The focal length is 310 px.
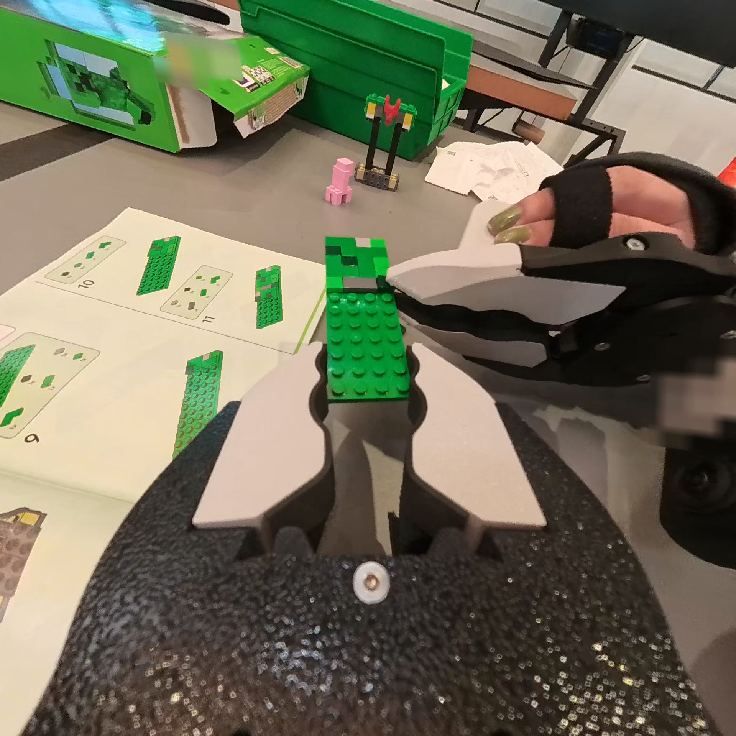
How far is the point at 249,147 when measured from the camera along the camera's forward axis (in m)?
0.377

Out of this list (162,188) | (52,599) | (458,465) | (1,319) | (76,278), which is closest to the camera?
(458,465)

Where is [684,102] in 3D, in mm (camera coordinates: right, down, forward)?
(2834, -2376, 2768)

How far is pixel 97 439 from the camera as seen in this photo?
0.145 m

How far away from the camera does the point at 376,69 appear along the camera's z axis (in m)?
0.390

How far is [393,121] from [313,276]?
324 millimetres

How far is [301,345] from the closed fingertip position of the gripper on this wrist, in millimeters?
76

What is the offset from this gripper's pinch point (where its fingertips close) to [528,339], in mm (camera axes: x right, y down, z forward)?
(78, -5, 5)

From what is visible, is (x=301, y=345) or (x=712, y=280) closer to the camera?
(x=712, y=280)

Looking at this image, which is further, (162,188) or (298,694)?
(162,188)

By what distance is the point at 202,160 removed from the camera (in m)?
0.331

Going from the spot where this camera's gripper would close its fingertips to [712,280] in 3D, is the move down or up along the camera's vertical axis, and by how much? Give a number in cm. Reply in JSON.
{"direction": "up", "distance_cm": 2.2}

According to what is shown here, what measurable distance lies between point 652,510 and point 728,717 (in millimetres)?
85

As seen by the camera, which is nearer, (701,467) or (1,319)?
(701,467)

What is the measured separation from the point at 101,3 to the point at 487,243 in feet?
1.658

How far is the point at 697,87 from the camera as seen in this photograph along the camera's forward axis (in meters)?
2.690

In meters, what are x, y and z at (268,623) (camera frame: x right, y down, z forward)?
(-0.015, 0.037, 0.045)

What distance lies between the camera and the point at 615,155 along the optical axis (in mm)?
135

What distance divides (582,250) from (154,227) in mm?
289

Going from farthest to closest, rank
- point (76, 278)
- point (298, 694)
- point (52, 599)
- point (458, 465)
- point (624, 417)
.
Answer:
point (624, 417) → point (76, 278) → point (52, 599) → point (458, 465) → point (298, 694)

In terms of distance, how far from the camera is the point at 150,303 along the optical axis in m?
0.200

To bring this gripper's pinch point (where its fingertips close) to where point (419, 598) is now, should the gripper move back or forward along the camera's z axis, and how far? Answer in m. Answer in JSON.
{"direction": "back", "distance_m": 0.096}

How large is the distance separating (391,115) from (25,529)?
41.8 cm

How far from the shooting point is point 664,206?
0.128m

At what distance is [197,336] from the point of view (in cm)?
19.2

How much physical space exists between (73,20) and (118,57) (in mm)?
57

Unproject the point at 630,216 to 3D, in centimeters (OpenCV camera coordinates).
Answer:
(11.0, -6.4, 12.9)
